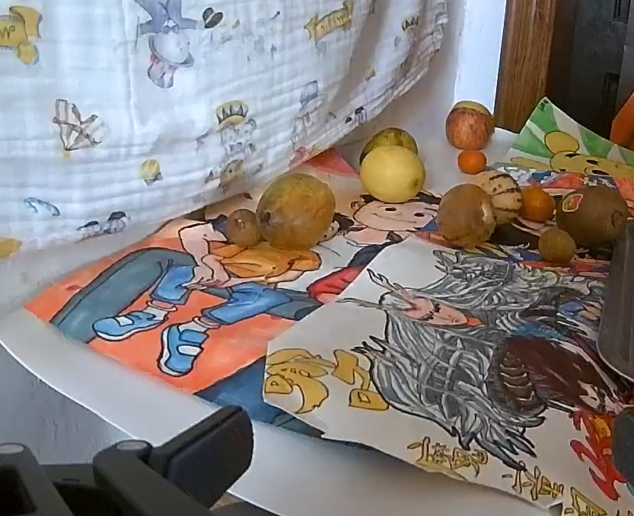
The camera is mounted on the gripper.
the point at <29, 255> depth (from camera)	0.315 meters
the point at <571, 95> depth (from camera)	0.951 meters
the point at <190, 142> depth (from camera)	0.372 meters
